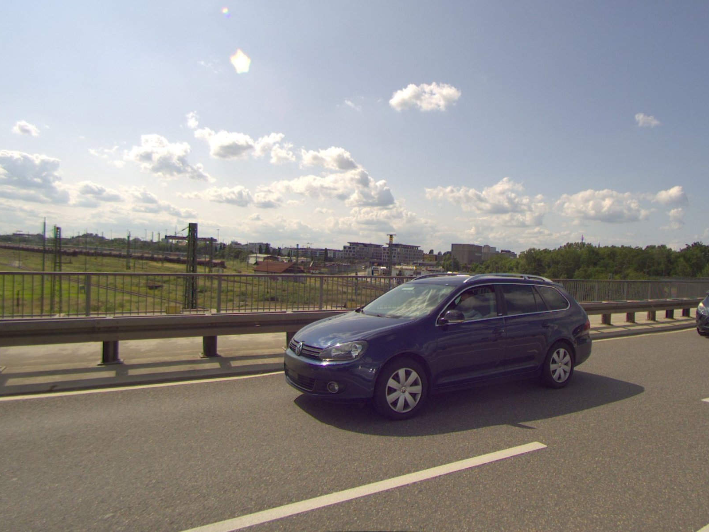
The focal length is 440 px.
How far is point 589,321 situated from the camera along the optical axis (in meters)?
6.17

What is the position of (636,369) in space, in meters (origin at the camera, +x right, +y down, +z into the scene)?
(4.40, 1.54, 6.56)

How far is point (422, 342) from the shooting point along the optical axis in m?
4.59

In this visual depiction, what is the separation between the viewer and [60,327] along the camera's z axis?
581 cm

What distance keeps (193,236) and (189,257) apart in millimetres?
1218

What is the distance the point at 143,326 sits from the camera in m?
6.24

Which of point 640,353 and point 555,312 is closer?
point 555,312

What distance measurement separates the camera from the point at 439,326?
4774 mm

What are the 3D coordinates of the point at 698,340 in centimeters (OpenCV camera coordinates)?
(782, 163, 951)

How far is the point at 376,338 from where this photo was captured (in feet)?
14.8

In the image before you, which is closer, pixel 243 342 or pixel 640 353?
pixel 243 342

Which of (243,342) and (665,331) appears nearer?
(243,342)

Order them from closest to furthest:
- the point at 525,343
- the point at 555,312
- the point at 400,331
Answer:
the point at 400,331 < the point at 525,343 < the point at 555,312

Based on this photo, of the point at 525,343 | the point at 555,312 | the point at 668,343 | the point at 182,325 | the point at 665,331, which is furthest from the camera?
the point at 665,331

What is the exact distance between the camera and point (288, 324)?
7.13m

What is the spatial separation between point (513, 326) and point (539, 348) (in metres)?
0.72

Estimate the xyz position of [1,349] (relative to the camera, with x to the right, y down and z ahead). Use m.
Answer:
(-5.10, 1.17, 6.60)

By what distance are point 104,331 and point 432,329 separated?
439 centimetres

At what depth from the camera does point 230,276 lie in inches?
382

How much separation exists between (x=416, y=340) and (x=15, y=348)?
19.6ft

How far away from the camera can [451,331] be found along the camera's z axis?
4813 mm

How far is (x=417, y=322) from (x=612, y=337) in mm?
7418

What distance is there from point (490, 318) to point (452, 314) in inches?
24.3
